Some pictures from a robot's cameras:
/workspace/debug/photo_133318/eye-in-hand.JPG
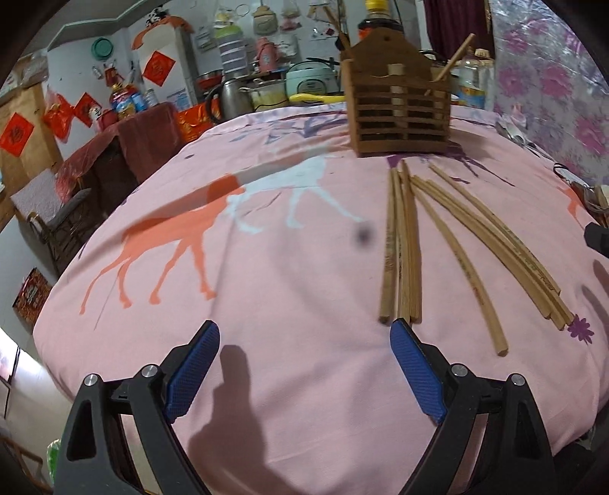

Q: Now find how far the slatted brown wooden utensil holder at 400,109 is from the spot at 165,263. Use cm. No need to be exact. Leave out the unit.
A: 32
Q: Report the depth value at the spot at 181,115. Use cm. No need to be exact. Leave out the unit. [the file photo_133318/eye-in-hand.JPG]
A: 159
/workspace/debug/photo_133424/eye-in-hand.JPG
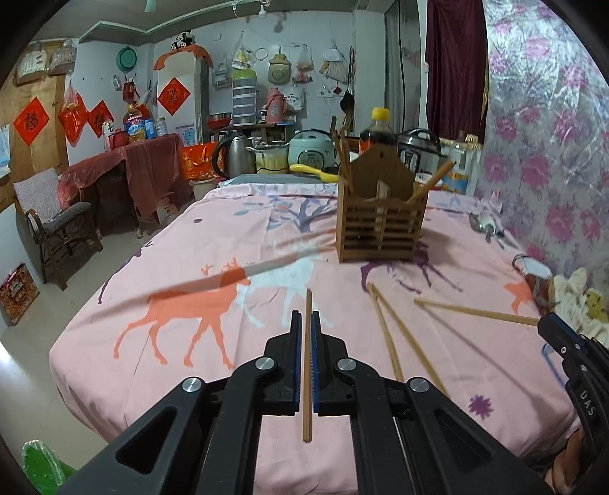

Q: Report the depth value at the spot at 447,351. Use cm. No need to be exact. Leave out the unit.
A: 24
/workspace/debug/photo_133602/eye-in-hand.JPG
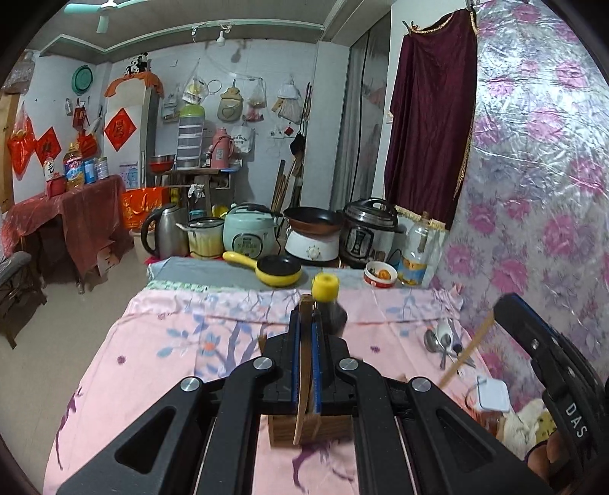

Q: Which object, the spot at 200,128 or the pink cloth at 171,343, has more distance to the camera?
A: spot at 200,128
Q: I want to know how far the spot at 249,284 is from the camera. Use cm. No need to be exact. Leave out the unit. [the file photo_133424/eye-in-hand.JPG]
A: 35
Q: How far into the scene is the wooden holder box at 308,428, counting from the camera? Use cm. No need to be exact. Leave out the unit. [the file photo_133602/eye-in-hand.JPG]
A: 28
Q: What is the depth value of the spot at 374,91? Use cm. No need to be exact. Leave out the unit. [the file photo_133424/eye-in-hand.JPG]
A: 186
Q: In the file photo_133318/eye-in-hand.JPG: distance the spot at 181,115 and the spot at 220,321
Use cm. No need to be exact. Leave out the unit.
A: 223
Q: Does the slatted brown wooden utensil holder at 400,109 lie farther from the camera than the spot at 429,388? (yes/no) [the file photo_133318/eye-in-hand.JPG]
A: Yes
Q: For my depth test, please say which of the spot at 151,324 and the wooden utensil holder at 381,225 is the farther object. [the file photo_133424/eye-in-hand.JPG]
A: wooden utensil holder at 381,225
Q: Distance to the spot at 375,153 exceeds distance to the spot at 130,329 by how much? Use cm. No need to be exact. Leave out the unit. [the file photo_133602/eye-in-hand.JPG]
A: 175
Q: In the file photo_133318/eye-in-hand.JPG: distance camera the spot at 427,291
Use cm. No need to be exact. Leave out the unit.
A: 13
